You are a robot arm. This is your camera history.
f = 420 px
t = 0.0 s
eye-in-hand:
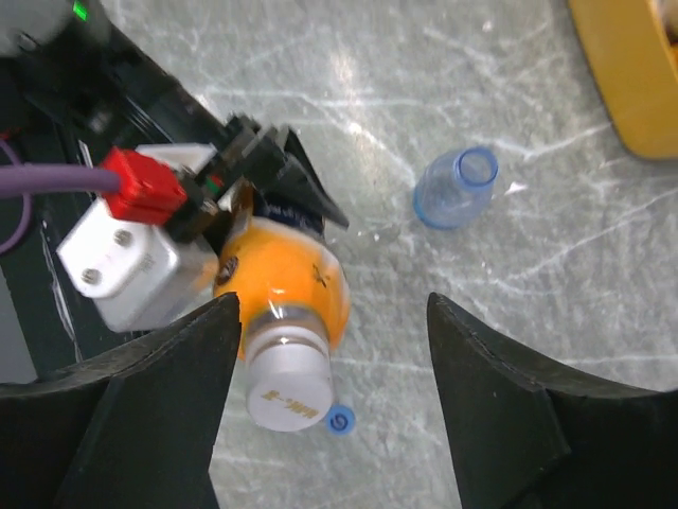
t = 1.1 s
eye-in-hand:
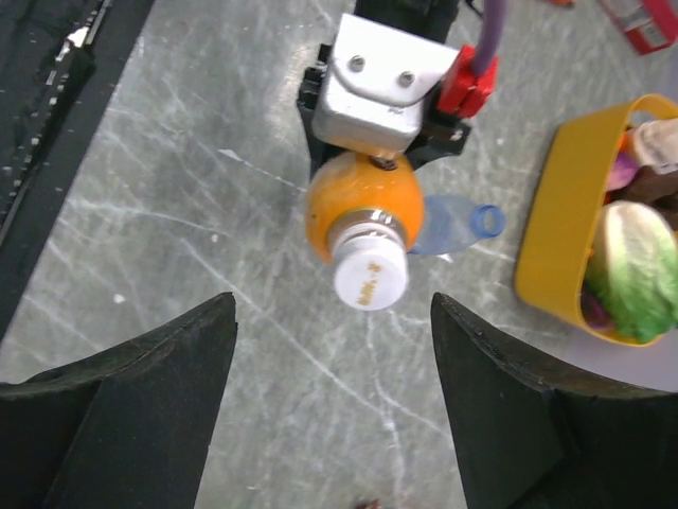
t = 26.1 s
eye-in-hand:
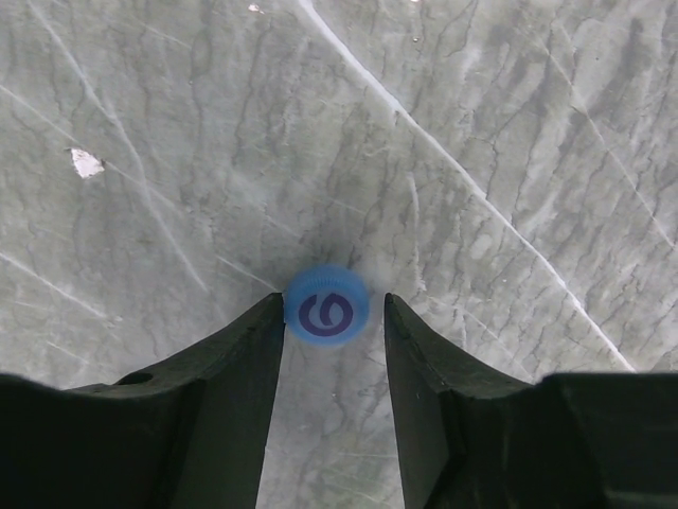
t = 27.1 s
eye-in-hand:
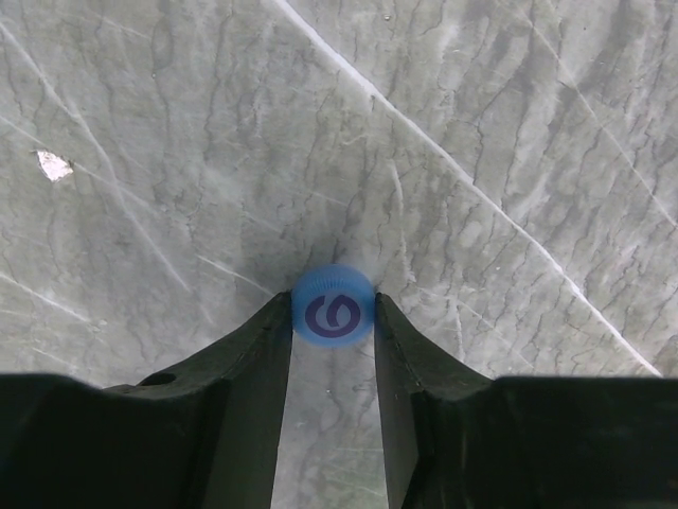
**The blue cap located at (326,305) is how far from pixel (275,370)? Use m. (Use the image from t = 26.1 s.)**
0.029 m

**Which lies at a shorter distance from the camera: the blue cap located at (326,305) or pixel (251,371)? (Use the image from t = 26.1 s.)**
pixel (251,371)

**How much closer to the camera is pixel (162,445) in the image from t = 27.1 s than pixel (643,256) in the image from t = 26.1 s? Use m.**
0.106 m

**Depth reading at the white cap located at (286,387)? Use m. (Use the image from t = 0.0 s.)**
0.136 m

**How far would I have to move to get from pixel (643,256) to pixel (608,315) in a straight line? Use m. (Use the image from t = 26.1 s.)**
0.028 m

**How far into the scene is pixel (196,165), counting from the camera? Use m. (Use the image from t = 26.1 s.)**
0.130 m

